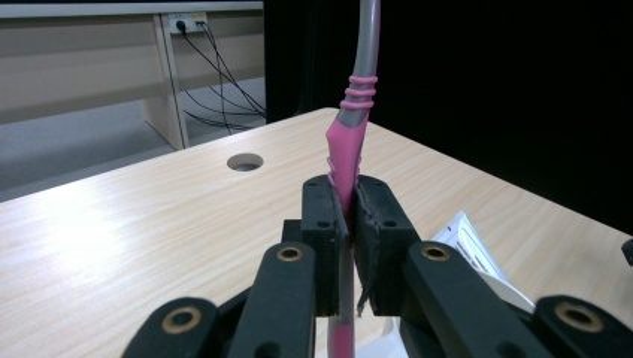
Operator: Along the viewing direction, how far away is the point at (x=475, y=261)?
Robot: About 27.5 cm.
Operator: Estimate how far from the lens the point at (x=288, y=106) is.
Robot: About 143.5 cm.
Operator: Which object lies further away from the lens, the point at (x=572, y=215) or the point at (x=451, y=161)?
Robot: The point at (x=451, y=161).
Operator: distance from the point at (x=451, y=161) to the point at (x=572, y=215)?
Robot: About 16.5 cm.
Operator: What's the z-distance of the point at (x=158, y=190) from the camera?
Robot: About 37.7 cm.
